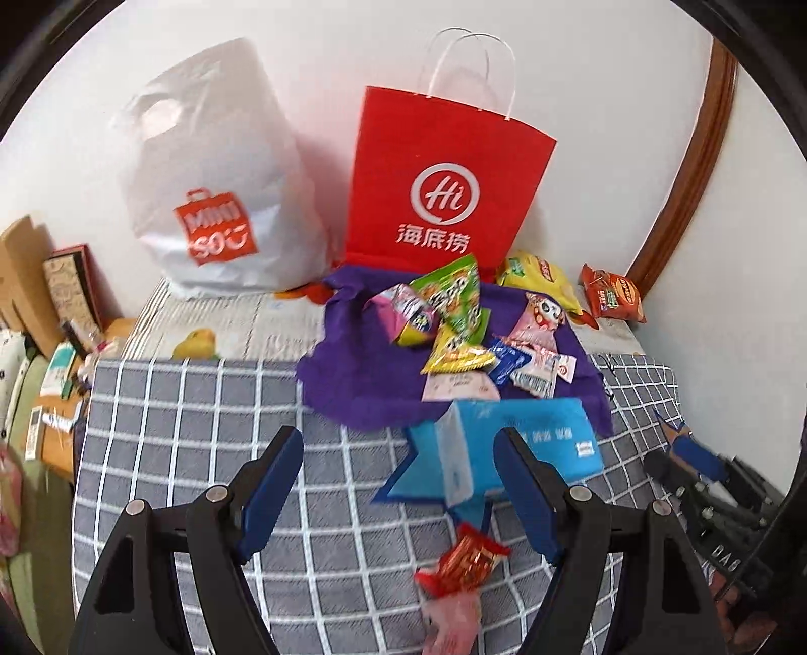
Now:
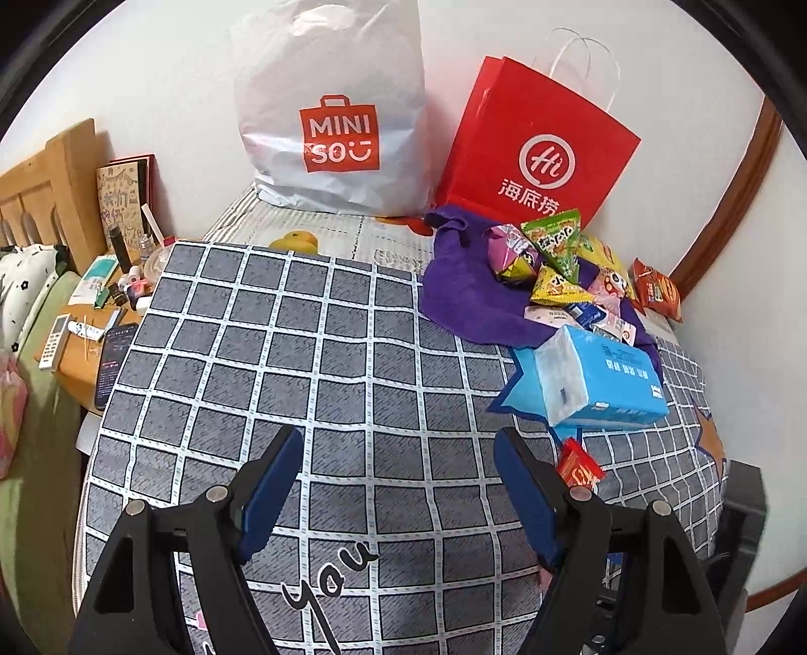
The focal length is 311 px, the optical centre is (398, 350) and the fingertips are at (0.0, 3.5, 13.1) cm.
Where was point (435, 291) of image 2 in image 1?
[313, 385]
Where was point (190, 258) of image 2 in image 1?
[109, 379]
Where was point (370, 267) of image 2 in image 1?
[256, 364]
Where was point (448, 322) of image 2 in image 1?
[329, 415]
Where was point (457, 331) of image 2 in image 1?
[341, 421]
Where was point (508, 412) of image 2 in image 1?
[395, 501]
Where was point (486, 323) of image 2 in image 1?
[364, 414]
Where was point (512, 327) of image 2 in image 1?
[393, 413]
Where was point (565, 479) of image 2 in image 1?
[450, 571]
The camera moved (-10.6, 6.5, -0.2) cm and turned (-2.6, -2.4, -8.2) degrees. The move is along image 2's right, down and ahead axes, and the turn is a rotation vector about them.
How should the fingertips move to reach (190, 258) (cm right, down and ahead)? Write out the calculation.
Same point in image 1: (109, 379)
Lens distortion: too large to triangulate
Depth by eye ≈ 24.2 cm
Right of the camera ≈ -20.1 cm
Down from the camera ≈ -8.9 cm
From the fingertips = (right, down, depth) - fingertips = (-20.1, -8.9, 24.2) - (0.0, 3.5, 13.1) = (-20.1, -12.4, 11.1) cm
Between the fingers? no
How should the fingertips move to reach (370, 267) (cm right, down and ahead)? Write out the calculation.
Same point in image 1: (256, 364)
Lens distortion: too large to triangulate
Depth by eye ≈ 30.5 cm
Right of the camera ≈ -2.8 cm
Down from the camera ≈ -8.4 cm
From the fingertips = (right, down, depth) - fingertips = (-2.8, -8.4, 30.5) - (0.0, 3.5, 13.1) = (-2.8, -11.9, 17.4) cm
Between the fingers? no
